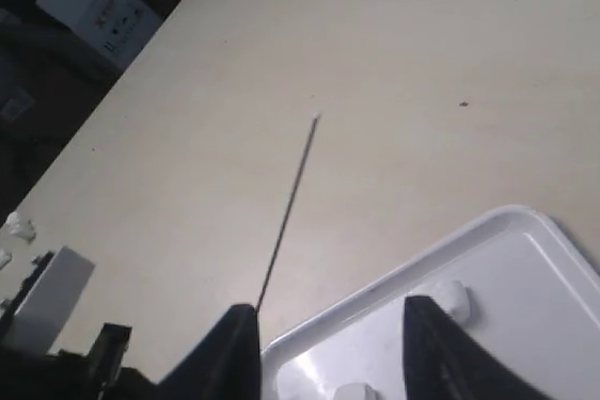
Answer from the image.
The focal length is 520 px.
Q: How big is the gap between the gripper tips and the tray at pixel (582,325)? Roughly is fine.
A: approx 28cm
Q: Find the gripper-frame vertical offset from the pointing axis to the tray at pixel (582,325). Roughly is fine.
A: down: 12cm
